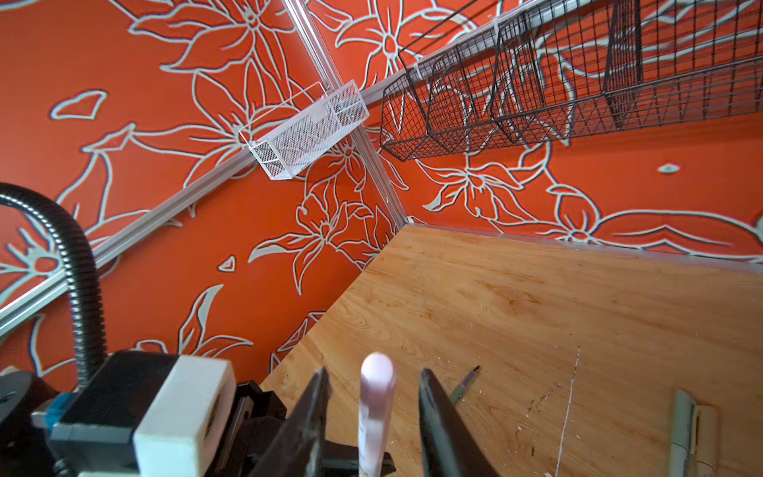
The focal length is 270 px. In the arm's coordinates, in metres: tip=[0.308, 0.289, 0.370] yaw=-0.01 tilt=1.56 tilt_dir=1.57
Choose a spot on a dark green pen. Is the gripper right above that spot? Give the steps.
Dark green pen: pixel (462, 386)
Where the gripper would land: (370, 383)
Gap right in the picture: about -0.019 m, ignoring height (the point only appears right of the landing spot because of the viewpoint)
Gap up in the picture: about 0.205 m
Picture right, in the arm's axes = (cos(yaw), sin(yaw)) = (cos(-0.01), sin(-0.01)) = (1.000, -0.010)
Picture up, in the arm's axes = (-sin(yaw), cos(yaw)) = (0.010, 1.000)
Move = gap right * picture right + gap up * picture up = -0.019 * (1.000, -0.010) + 0.205 * (0.010, 1.000) = (-0.017, 0.205) m
Target = tip + move = (0.308, 0.289) + (-0.017, 0.205) = (0.291, 0.494) m
Distance to move = sqrt((-0.017)^2 + 0.205^2) = 0.206 m
Lined up (within 0.02 m)? 0.206 >= 0.02, so no
